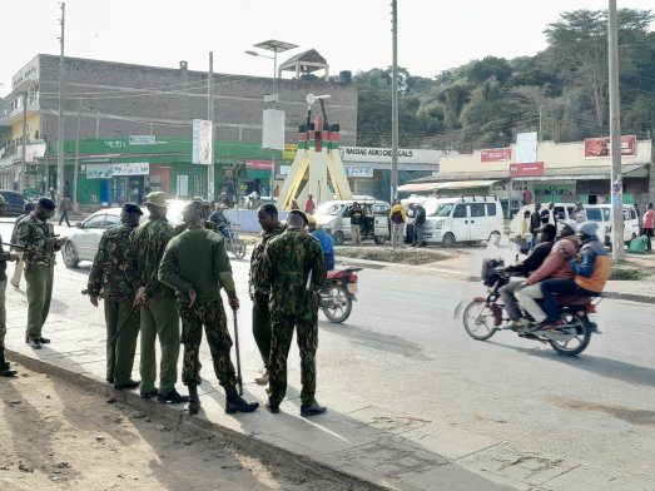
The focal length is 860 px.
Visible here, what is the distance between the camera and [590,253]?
956 centimetres

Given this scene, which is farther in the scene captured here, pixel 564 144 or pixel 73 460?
pixel 564 144

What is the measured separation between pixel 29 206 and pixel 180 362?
3.91 metres

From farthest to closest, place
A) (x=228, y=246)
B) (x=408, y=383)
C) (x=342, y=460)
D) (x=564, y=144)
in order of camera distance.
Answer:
1. (x=564, y=144)
2. (x=228, y=246)
3. (x=408, y=383)
4. (x=342, y=460)

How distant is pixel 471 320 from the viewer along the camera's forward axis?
35.9 feet

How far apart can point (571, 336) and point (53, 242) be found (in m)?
5.73

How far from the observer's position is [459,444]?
6156mm

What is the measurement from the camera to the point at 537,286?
9879mm

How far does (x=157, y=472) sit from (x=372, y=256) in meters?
19.2

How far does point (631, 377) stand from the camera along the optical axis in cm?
878

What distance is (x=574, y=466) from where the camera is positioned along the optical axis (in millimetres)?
5782

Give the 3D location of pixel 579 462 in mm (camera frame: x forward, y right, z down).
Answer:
(5866, 1644, 1428)

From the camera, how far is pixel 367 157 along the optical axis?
59568mm

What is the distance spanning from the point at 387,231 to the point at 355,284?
1877cm

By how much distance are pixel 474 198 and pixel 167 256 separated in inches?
959

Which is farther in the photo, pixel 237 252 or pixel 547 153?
pixel 547 153

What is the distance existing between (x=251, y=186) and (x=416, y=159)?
12.4 m

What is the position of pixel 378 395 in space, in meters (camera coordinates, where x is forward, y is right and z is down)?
(7.72, 0.45, 1.32)

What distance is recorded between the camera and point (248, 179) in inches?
2275

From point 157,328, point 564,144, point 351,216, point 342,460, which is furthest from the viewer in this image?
point 564,144

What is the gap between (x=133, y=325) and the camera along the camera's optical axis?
24.2 feet

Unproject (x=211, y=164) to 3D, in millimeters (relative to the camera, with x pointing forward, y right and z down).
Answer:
(39820, -5407, -3755)

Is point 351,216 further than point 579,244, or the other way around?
point 351,216
